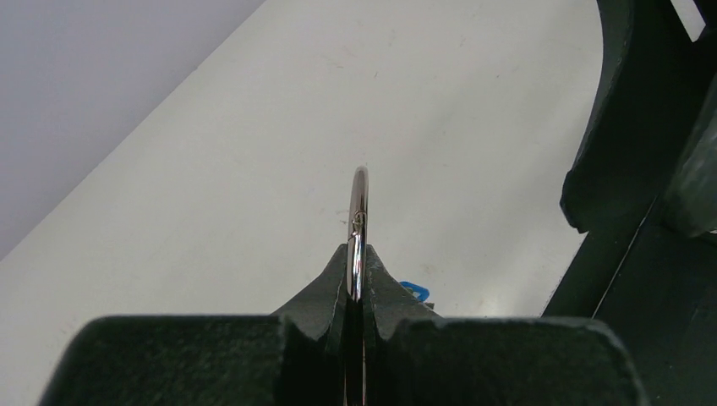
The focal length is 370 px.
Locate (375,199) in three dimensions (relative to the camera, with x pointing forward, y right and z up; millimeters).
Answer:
(457, 15, 10)

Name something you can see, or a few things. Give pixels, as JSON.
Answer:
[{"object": "silver keyring", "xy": [362, 194]}]

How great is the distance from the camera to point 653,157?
147mm

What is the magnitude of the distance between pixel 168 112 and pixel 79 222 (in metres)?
0.236

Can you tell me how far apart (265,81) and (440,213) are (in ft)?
1.305

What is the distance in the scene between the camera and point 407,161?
0.472 metres

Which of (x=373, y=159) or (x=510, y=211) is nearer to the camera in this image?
(x=510, y=211)

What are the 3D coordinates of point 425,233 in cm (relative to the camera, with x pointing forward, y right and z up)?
(41.7, 7.1, -3.0)

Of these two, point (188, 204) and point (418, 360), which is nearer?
point (418, 360)

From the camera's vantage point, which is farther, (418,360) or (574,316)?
(574,316)

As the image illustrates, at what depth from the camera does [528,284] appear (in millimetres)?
363

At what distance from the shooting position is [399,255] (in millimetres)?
414

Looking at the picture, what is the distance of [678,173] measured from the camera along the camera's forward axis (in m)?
0.090

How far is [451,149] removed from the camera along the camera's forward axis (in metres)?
0.462

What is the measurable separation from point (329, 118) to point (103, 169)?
421 millimetres

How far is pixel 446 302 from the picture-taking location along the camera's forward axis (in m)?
0.376

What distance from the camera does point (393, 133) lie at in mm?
499

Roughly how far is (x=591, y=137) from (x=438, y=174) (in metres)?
0.303
